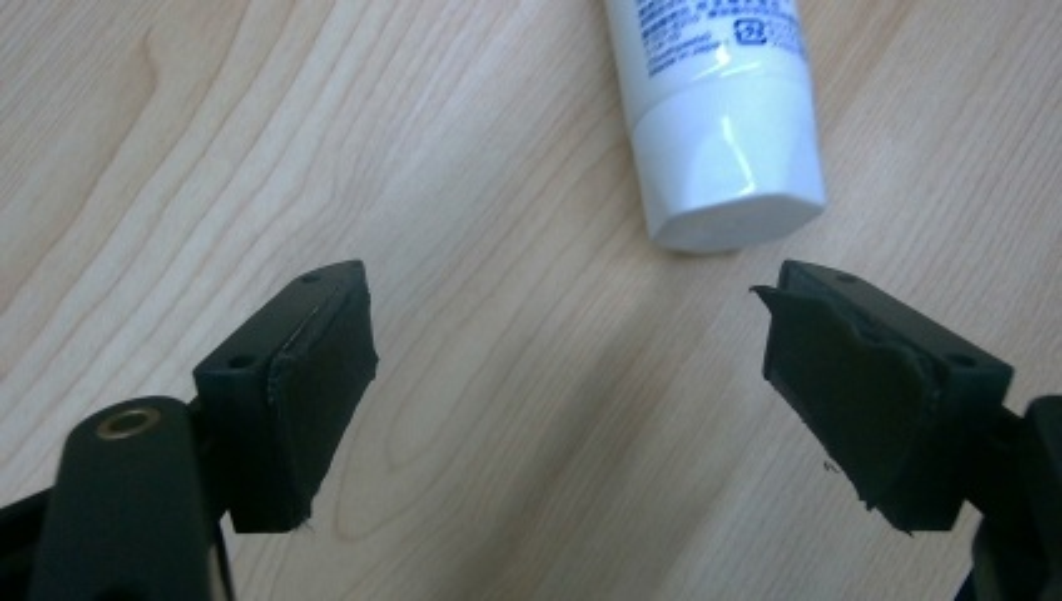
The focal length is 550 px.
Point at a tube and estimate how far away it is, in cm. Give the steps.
Position in the image: (710, 53)
Endpoints: (630, 131), (813, 100)
Size in pixels = √((813 - 630)² + (131 - 100)²) = 186 px
True size ≈ 3.6 cm
Depth = focal length · true size / size in pixels = 550 · 3.6 / 186 = 10.6 cm
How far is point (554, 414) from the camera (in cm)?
13.9
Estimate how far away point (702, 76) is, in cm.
10.6
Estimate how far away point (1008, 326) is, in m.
0.136
